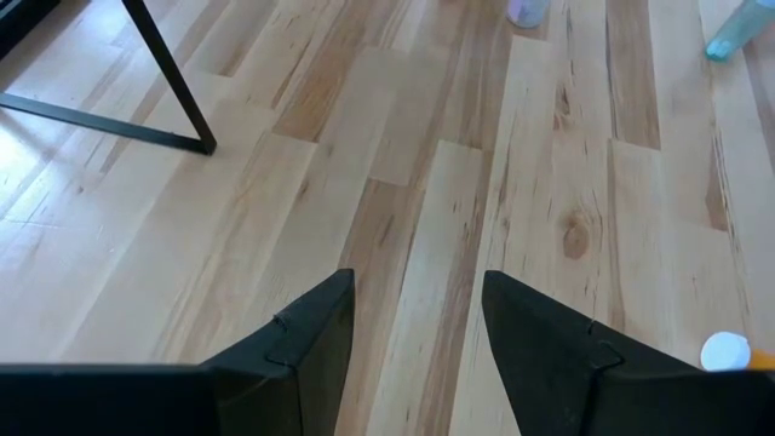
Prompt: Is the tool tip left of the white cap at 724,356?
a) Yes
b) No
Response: a

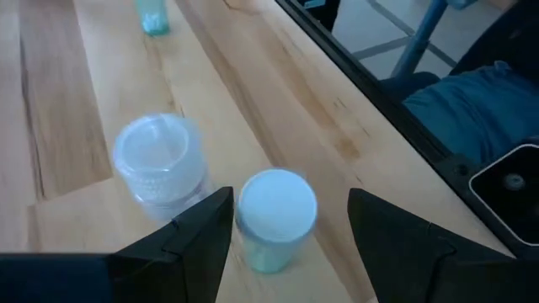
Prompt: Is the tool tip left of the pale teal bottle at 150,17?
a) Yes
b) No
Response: b

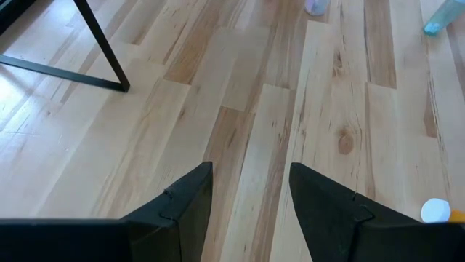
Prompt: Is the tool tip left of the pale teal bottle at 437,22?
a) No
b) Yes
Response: b

